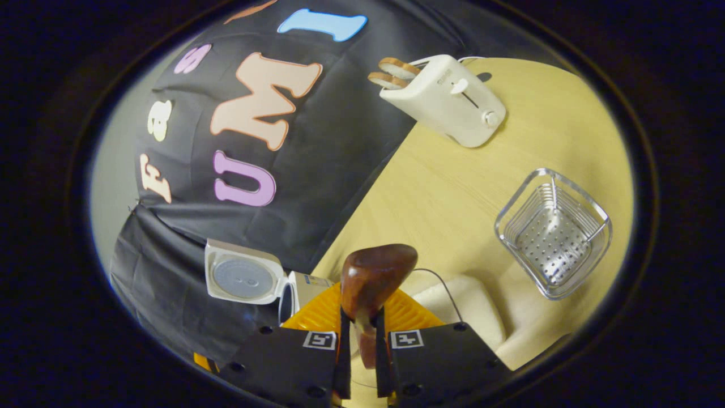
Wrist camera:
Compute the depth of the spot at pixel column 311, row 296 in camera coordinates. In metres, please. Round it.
0.34 metres

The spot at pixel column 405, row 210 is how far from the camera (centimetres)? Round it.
40 centimetres

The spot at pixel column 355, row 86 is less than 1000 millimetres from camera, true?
Yes

